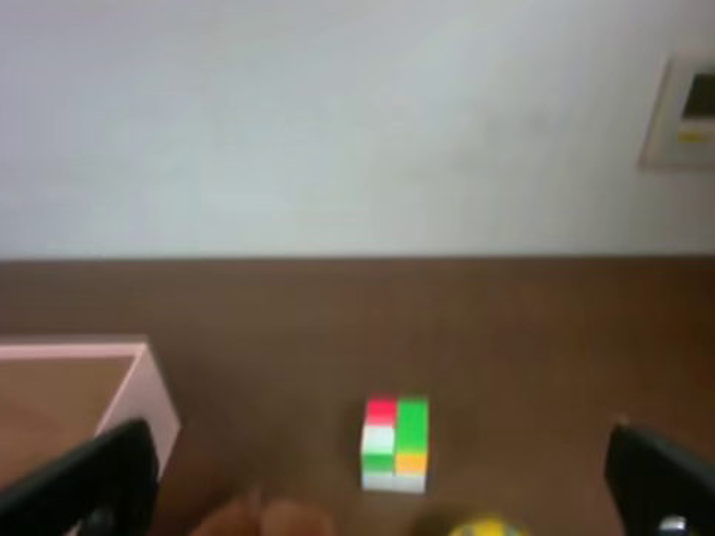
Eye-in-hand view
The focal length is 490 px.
Which sits closer to the camera, the spot at <493, 289> or the spot at <37, 398>, in this frame?
=> The spot at <37, 398>.
In terms of depth, which comes first from the camera: the spot at <24, 173> or the spot at <557, 355>?
=> The spot at <557, 355>.
I need to know if the spot at <520, 291> is closer than 41 centimetres to the camera. Yes or no?
=> No.
How much distance separates the camera from the spot at <312, 51>? Roughly is fine. Don't use digits.
=> Fifty-two centimetres.
Depth of the spot at <353, 435> from the viewer? Roughly is fine. Don't use digits.
=> Forty-two centimetres.
what's the real distance the spot at <493, 289> to the spot at <557, 355>
Roughly is fine. Don't use digits.
=> Twelve centimetres.
Measure the spot at <353, 435> to the spot at <37, 398>, straight line. Roughly is fine. Don't use digits.
=> Twenty-seven centimetres.
